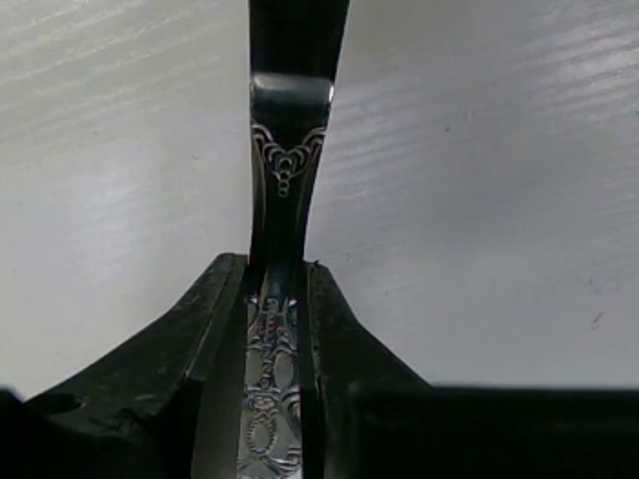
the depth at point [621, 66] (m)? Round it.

~0.18 m.

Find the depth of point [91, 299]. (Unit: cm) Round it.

~21 cm.

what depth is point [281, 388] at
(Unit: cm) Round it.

~17 cm.

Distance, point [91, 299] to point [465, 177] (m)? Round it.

~0.11 m.

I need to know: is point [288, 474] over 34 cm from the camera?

No.

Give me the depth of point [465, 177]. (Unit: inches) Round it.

~8 in.

